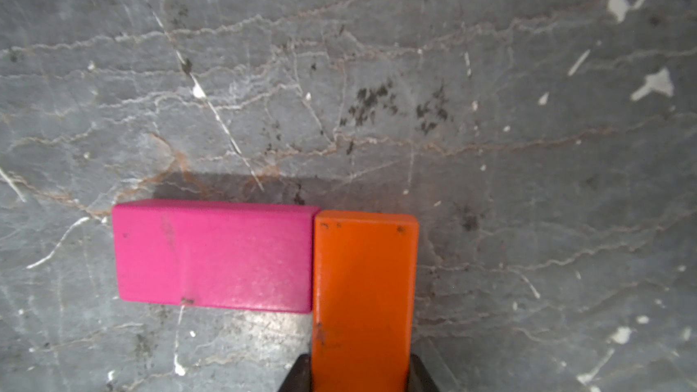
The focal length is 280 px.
the magenta brick position wrt fingertips: 5 cm to the left / 4 cm up / 0 cm forward
measured fingertip distance to the orange block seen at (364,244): 5 cm
